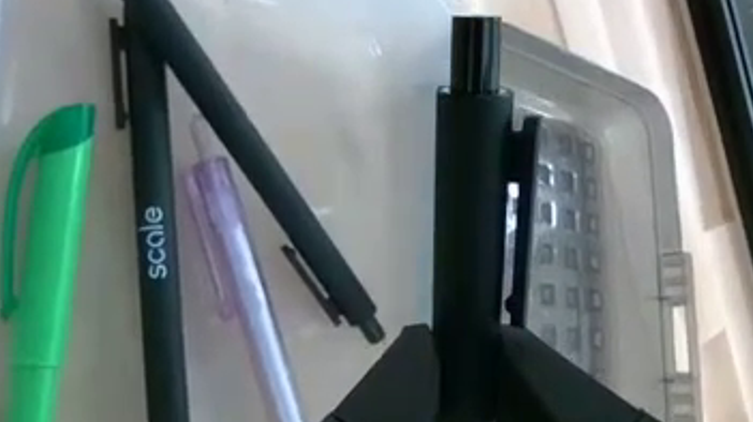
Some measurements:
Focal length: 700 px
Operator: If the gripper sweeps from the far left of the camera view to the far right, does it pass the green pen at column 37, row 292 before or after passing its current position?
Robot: before
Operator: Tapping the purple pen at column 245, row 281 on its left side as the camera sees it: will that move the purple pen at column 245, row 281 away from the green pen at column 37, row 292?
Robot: yes
